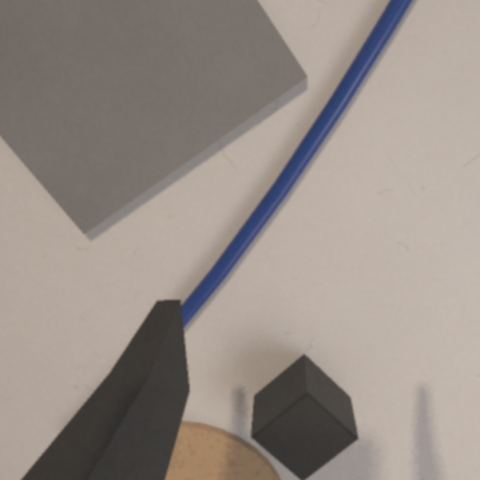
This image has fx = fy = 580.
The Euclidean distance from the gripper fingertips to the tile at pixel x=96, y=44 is 137 mm.
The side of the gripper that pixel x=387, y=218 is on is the right.
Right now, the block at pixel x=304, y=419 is 108 mm from the gripper tips.
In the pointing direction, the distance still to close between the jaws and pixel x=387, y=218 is 107 mm.
